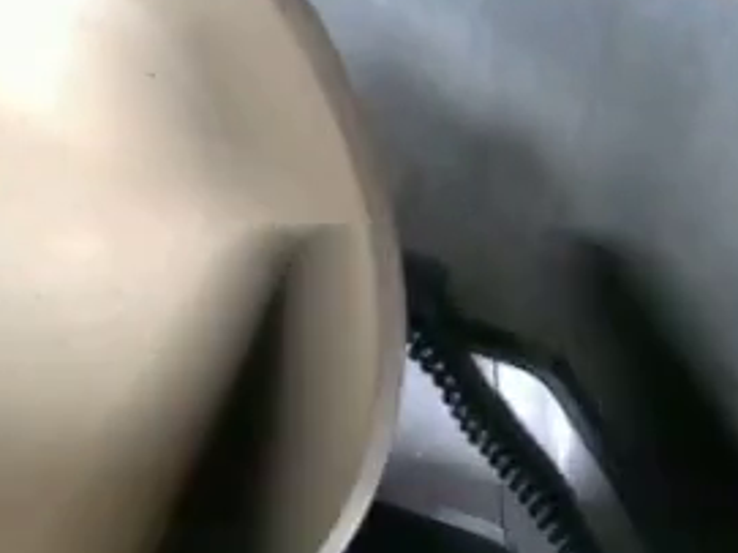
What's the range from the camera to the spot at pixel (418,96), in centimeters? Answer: Depth: 69.5 cm.
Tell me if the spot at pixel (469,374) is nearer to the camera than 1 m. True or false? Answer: True.
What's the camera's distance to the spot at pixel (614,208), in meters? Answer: Looks like 0.668 m.
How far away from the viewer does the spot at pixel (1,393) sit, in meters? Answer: 0.139 m, roughly.
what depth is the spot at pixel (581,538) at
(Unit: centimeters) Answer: Somewhere near 44.6 cm.
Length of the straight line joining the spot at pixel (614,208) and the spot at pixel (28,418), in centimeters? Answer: approx 58.5 cm
